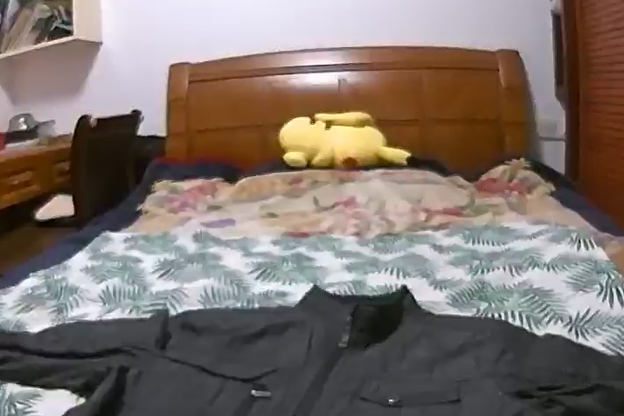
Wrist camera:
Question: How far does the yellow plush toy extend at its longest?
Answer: close to 1.2 ft

